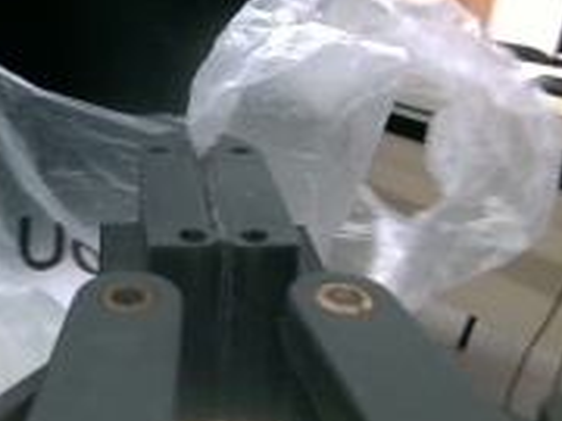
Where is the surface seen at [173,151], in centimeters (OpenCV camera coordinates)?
(-1.9, -1.0, 11.6)

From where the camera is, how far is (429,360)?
68mm

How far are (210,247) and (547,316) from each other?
1.592 metres

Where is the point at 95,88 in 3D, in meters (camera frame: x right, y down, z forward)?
(-0.467, -0.307, 1.658)

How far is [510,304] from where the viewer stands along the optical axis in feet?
5.260

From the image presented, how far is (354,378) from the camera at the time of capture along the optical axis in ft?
0.211

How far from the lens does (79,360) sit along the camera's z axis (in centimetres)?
6.0

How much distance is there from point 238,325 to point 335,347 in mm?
19

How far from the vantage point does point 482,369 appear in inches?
76.01

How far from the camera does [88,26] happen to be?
1575 millimetres

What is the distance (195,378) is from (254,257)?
0.054ft

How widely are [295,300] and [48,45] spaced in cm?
159.4

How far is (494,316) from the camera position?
64.05 inches

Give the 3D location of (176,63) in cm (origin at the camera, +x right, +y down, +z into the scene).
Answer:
(-25.8, -36.4, 165.7)

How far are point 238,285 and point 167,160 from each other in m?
0.035

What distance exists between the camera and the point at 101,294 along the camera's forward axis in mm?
70

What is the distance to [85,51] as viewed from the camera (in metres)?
1.597
